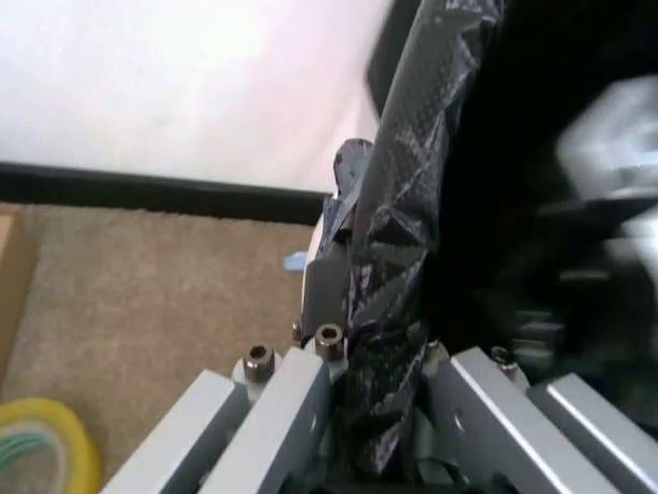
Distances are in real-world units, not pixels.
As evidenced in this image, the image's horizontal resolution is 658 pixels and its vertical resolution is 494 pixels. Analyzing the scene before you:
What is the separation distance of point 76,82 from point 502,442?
1.493 feet

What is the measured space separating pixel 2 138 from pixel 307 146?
0.361 m

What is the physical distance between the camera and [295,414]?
0.074 metres

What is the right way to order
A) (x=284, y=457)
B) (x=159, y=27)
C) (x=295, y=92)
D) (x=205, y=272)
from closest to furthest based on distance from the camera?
(x=284, y=457) → (x=159, y=27) → (x=295, y=92) → (x=205, y=272)

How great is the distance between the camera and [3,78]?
1.159ft

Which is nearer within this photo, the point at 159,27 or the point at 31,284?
the point at 159,27

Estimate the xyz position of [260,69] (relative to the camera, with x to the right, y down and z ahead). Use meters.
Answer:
(-0.076, -0.148, 0.388)

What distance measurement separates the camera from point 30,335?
0.398 metres

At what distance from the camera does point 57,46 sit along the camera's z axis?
33.9 centimetres

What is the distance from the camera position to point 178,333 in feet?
1.443

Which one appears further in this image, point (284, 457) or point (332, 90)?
point (332, 90)

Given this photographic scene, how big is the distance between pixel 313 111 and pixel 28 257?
0.377 meters

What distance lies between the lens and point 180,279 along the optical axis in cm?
47.4

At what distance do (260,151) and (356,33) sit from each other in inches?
6.62

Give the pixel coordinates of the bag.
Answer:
(396,261)

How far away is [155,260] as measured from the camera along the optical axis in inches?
18.79

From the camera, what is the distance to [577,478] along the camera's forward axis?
0.199 feet

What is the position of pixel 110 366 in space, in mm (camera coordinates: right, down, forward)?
(-257, 105, 404)
